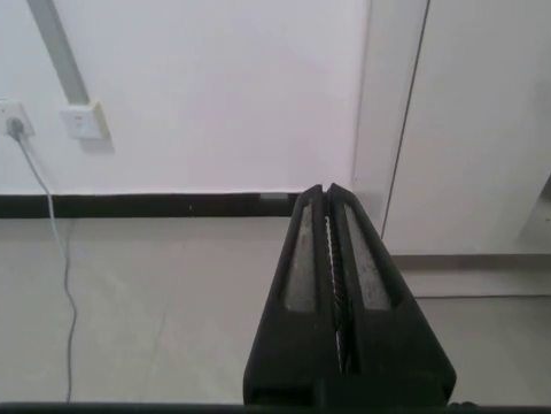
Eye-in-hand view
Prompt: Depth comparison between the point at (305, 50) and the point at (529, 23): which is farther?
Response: the point at (305, 50)

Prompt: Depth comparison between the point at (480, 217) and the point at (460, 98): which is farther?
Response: the point at (480, 217)

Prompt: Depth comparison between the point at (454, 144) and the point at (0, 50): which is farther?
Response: the point at (0, 50)

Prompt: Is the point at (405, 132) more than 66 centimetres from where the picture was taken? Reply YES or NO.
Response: NO

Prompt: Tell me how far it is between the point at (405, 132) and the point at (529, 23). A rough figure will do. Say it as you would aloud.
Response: sixteen centimetres

